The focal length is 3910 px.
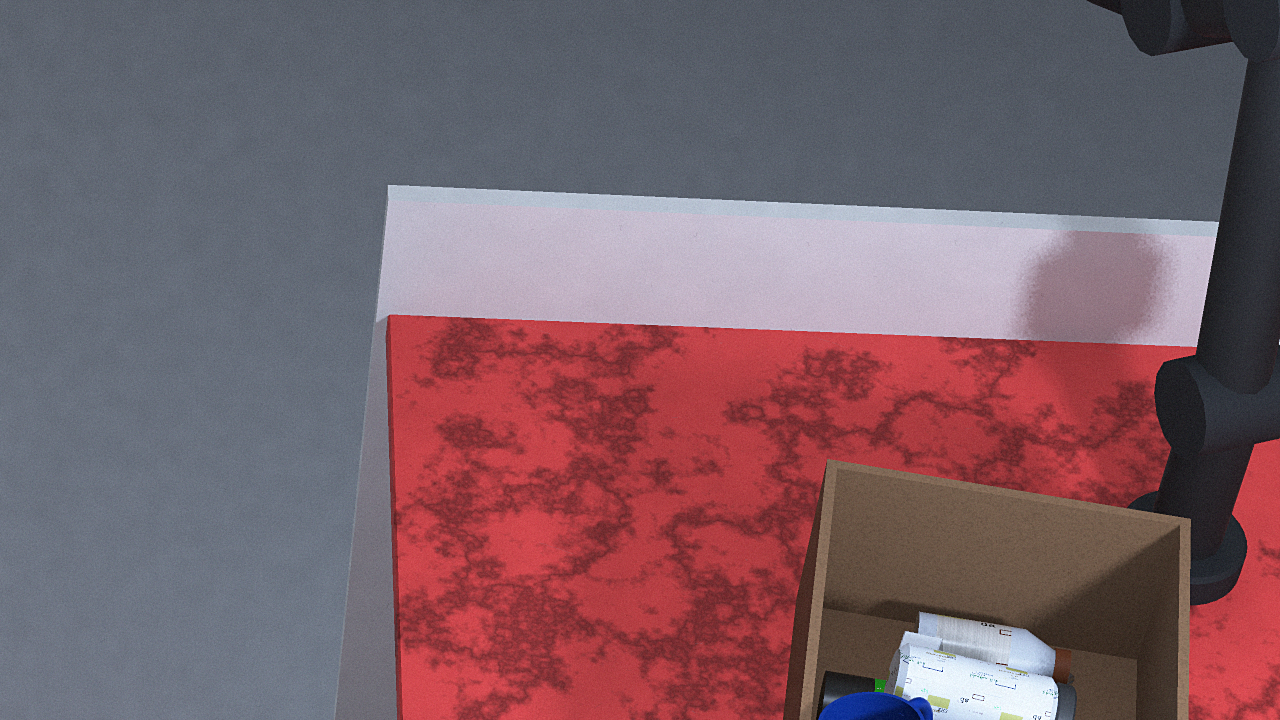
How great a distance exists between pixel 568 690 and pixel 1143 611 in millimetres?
484

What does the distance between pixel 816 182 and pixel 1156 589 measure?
1.715m

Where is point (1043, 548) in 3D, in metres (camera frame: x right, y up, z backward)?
(0.332, -0.155, -3.215)

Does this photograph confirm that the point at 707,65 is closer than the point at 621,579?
No

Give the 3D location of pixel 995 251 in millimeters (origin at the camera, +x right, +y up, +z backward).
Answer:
(316, 97, -3483)

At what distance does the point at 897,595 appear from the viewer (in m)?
3.273

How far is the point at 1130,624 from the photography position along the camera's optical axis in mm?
3266

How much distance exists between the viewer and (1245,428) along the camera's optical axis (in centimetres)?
321.6

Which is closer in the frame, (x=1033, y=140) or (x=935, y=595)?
(x=935, y=595)

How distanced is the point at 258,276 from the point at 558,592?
145.2cm

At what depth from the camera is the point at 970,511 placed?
10.482 ft

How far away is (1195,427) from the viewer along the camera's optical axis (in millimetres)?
3214

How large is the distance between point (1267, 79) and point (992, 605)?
20.43 inches

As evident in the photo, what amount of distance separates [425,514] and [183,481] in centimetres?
112.2

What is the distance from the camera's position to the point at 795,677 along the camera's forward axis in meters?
3.124

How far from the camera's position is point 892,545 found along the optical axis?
3232 mm

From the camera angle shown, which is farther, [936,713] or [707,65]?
[707,65]

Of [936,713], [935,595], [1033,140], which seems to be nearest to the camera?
[936,713]

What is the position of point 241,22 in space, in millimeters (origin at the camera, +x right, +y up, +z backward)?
(-506, 429, -4972)

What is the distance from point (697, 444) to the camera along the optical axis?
134.57 inches

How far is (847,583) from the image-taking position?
3.270 metres

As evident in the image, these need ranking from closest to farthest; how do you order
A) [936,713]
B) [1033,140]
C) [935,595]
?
[936,713] → [935,595] → [1033,140]

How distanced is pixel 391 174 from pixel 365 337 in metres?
0.291
